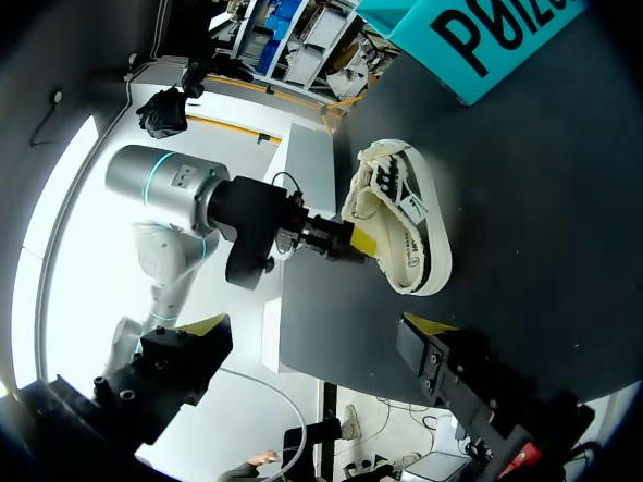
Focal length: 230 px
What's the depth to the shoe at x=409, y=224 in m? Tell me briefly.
In this image, the depth of the shoe at x=409, y=224 is roughly 0.235 m.

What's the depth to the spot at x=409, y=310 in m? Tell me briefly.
In this image, the depth of the spot at x=409, y=310 is roughly 0.289 m.

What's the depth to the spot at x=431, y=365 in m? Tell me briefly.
In this image, the depth of the spot at x=431, y=365 is roughly 0.070 m.

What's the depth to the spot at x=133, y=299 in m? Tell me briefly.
In this image, the depth of the spot at x=133, y=299 is roughly 1.168 m.

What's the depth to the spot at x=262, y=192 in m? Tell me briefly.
In this image, the depth of the spot at x=262, y=192 is roughly 0.231 m.

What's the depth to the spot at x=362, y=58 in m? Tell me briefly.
In this image, the depth of the spot at x=362, y=58 is roughly 1.631 m.

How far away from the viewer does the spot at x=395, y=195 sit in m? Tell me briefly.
From where the picture was taken, the spot at x=395, y=195 is about 0.255 m away.

